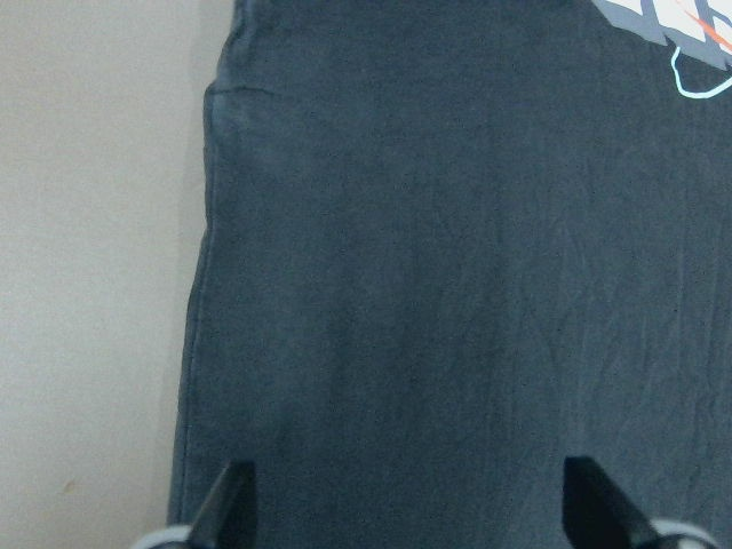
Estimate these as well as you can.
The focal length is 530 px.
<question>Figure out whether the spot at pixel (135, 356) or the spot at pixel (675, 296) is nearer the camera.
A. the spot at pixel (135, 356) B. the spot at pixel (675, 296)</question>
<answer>A</answer>
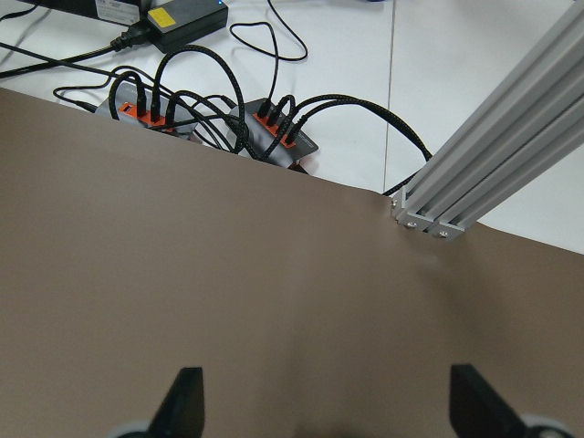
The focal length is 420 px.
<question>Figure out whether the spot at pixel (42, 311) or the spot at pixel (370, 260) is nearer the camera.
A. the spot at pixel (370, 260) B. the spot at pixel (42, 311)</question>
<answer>B</answer>
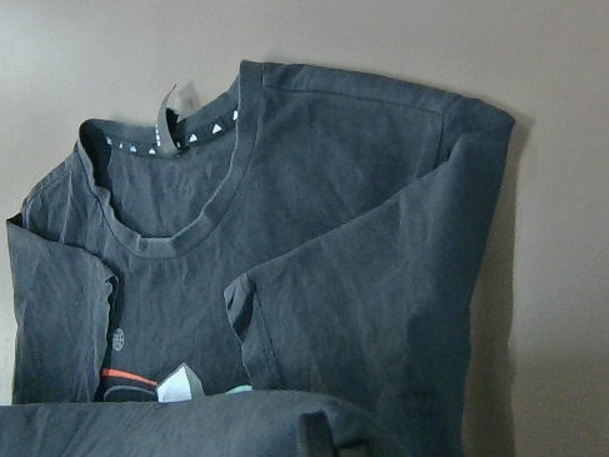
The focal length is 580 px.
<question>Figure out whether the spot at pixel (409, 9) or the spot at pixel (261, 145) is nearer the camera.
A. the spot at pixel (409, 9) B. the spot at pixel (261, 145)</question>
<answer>A</answer>
